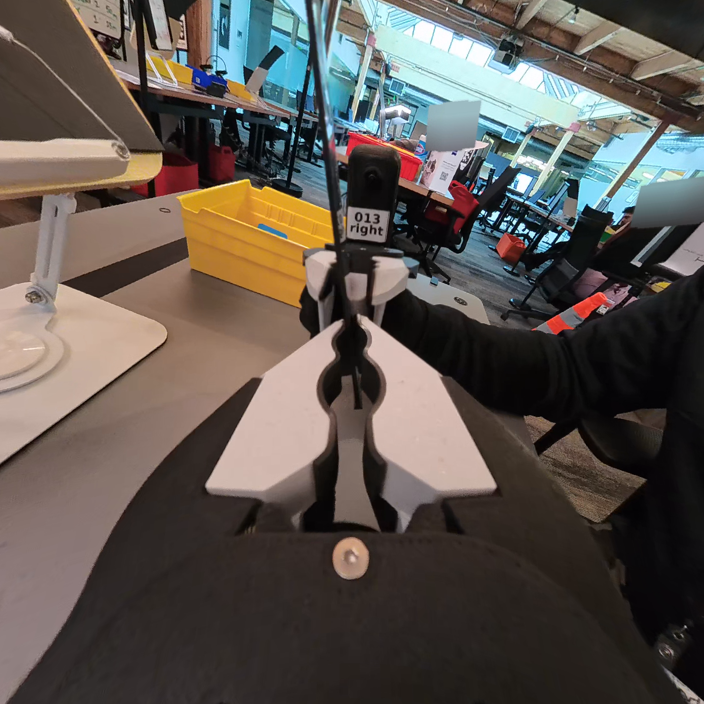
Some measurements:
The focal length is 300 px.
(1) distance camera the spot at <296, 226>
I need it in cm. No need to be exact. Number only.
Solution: 58
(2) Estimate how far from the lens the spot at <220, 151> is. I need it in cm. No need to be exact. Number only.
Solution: 292
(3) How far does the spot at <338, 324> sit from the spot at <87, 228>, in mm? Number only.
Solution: 542
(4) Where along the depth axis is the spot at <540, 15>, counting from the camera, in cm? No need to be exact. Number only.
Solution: 466
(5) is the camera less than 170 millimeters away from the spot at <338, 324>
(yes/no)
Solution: Yes
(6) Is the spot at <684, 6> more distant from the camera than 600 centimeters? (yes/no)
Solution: No
